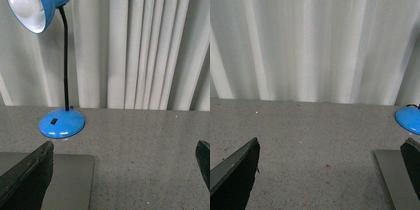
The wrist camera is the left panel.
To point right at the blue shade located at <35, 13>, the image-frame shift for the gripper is up.
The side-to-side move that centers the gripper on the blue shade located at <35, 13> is 16.0 centimeters left.
